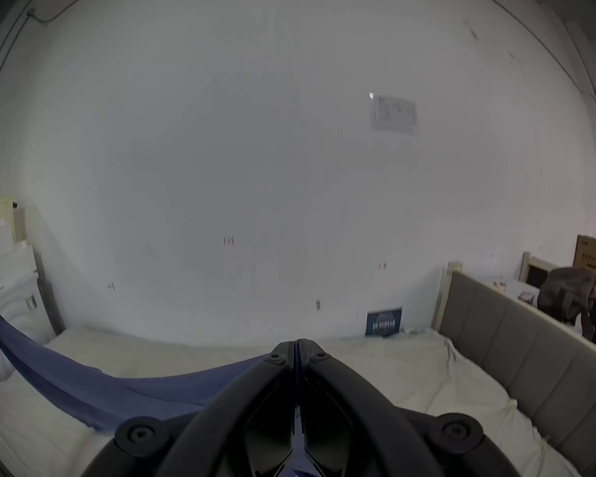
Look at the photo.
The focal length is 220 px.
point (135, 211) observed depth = 0.706 meters
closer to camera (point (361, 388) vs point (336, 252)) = Point (361, 388)
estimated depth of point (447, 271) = 0.815 meters
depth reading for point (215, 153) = 0.705 meters
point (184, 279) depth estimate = 0.772 meters
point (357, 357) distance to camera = 0.726 meters
